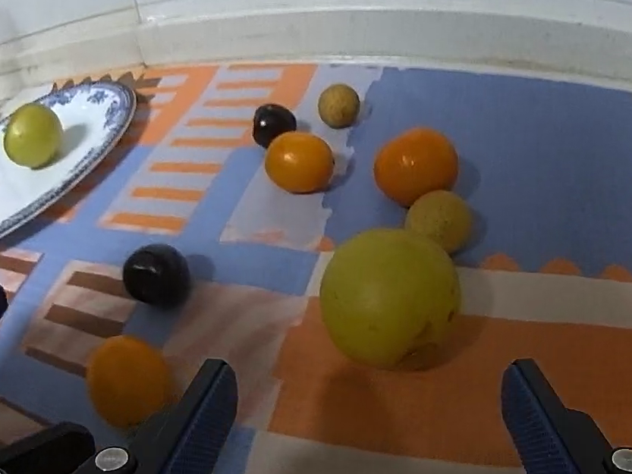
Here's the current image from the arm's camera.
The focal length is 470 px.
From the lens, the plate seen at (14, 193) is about 27.1 centimeters away.
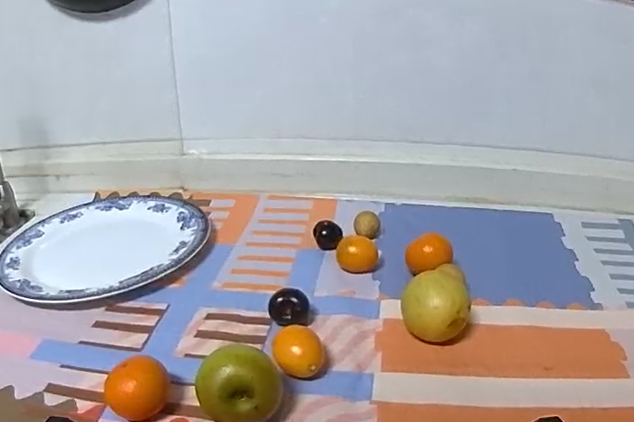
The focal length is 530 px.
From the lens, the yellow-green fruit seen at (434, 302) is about 34.3 centimeters away.
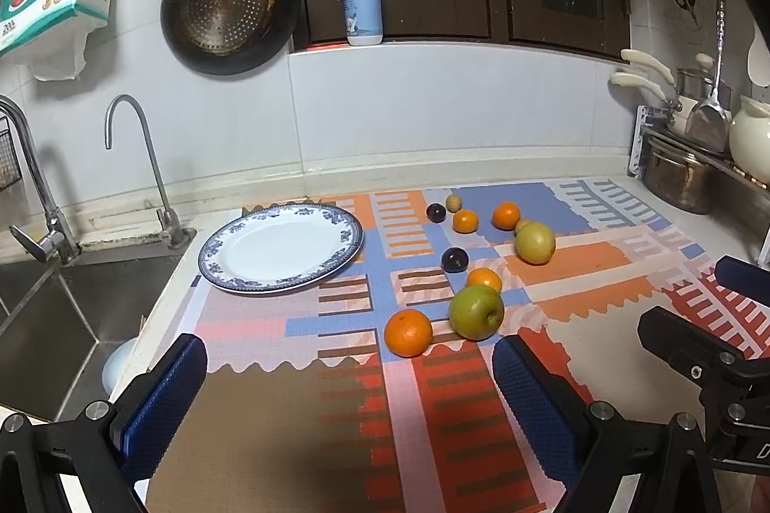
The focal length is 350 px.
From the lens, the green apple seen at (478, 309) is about 27.4 centimeters away.
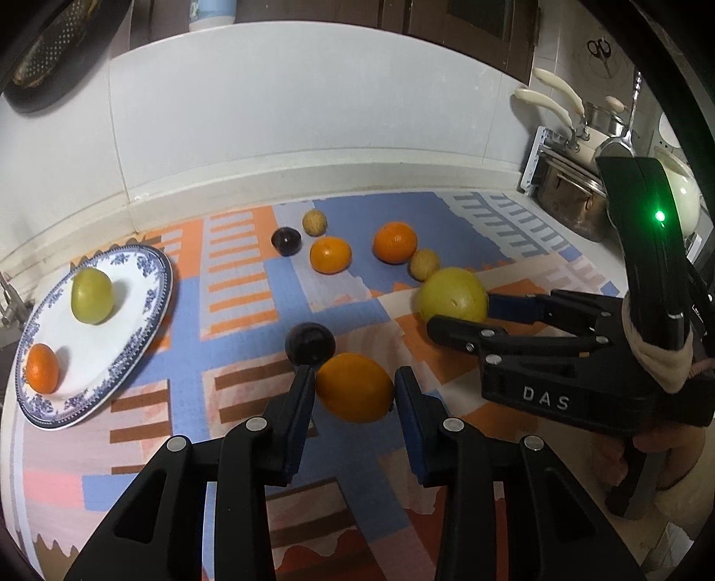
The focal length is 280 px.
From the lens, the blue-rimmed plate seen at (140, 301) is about 18.7 centimeters away.
